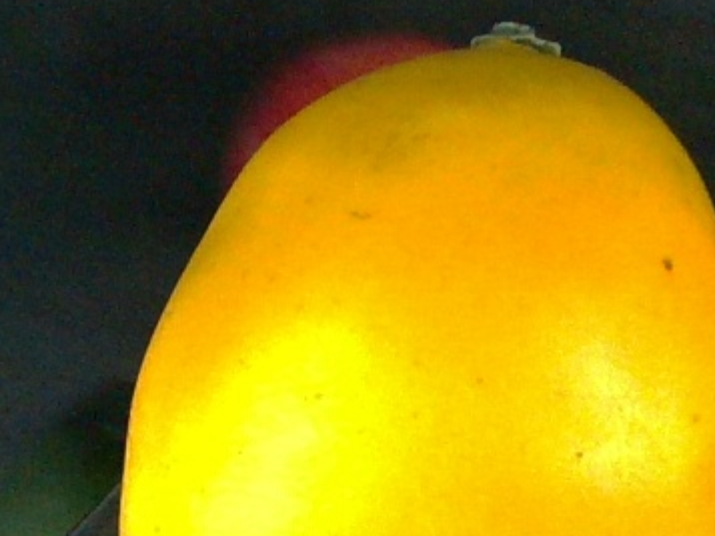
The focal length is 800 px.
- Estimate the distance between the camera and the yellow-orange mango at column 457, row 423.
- 6.3 cm
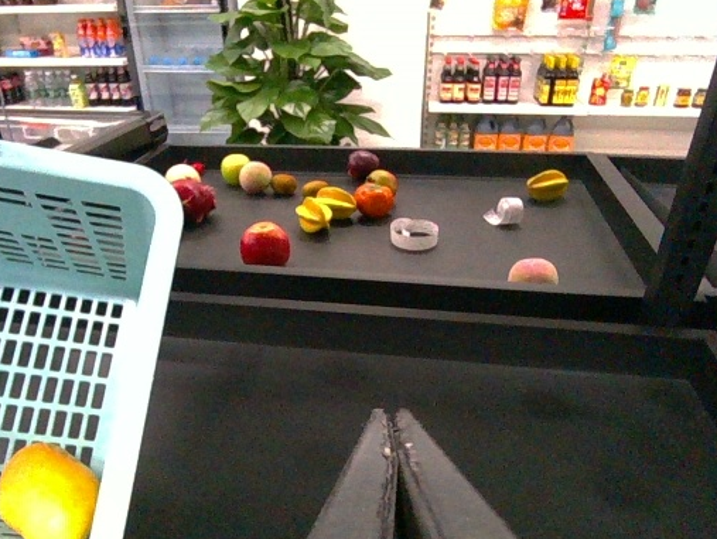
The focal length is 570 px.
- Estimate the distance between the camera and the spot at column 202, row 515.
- 55.6 cm
